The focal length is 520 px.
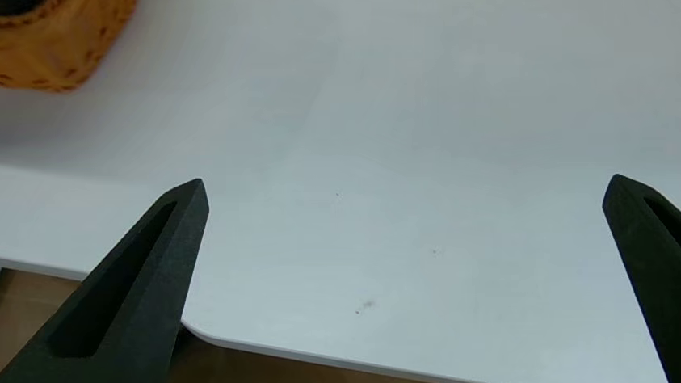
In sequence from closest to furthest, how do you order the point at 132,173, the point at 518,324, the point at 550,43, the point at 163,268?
1. the point at 163,268
2. the point at 518,324
3. the point at 132,173
4. the point at 550,43

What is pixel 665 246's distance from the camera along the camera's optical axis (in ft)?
0.316

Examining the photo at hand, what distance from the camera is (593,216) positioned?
1.113 ft

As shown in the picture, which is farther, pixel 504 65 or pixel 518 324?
pixel 504 65

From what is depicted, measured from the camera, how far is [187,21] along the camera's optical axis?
17.16 inches

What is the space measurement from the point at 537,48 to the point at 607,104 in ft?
0.241

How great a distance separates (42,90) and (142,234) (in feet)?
1.154

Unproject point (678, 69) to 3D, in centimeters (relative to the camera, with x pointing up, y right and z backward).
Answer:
(9.7, 27.0, -41.1)

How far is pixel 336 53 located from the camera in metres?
0.418

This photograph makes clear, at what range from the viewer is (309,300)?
308 millimetres

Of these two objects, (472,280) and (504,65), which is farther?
(504,65)

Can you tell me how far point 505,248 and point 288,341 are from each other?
146 mm

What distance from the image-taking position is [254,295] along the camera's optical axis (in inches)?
12.16

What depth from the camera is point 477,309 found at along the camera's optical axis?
11.99 inches

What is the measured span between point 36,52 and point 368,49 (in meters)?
0.230

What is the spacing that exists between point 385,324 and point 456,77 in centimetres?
20.6

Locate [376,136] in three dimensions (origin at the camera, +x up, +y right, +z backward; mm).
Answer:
(39, 26, -374)

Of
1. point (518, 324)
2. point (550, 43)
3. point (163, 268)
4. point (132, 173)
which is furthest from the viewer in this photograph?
point (550, 43)

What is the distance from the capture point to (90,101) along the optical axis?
389 millimetres

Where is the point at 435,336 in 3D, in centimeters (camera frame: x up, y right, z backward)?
(-8.4, 5.5, -29.6)

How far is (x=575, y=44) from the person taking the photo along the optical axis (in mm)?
426

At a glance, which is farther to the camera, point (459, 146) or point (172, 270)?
point (459, 146)

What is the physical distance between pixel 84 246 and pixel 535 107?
12.82 inches
